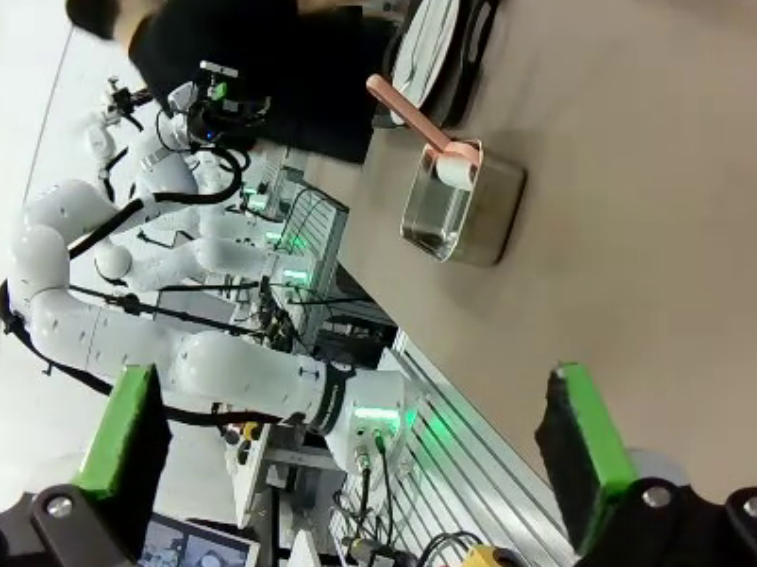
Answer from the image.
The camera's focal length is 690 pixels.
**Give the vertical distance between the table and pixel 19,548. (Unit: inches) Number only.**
12.9

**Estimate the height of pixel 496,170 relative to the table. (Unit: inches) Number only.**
1.6

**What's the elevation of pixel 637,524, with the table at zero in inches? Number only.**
9.5

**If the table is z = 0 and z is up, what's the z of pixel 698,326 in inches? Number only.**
0.0

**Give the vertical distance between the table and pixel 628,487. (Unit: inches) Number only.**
9.4

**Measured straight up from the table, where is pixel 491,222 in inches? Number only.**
1.1

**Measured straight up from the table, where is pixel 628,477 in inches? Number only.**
9.4

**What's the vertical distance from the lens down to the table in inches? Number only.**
12.4

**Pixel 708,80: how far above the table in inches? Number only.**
0.0

